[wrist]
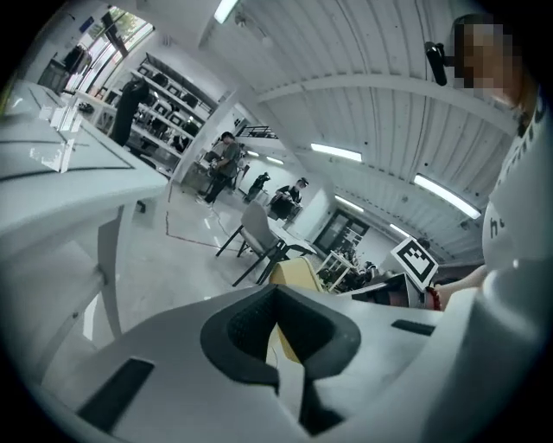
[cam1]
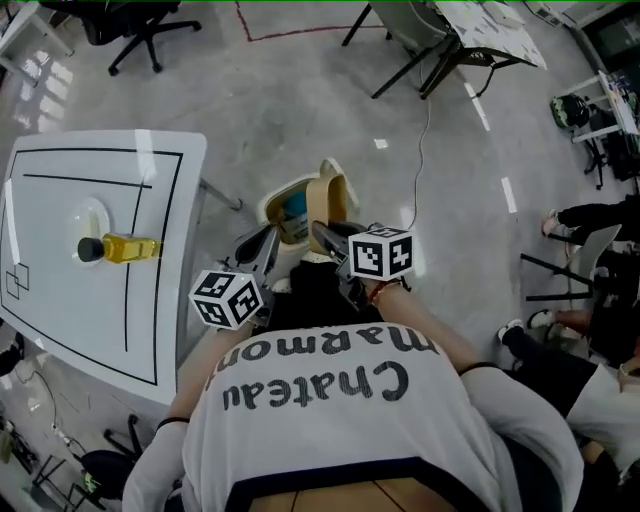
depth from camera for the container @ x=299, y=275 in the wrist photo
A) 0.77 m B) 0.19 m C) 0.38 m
B

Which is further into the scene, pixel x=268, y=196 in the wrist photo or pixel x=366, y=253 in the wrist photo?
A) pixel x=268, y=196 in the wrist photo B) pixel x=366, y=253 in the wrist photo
A

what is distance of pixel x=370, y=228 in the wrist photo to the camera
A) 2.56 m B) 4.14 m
B

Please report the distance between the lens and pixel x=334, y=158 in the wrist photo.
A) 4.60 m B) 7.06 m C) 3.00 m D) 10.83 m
C

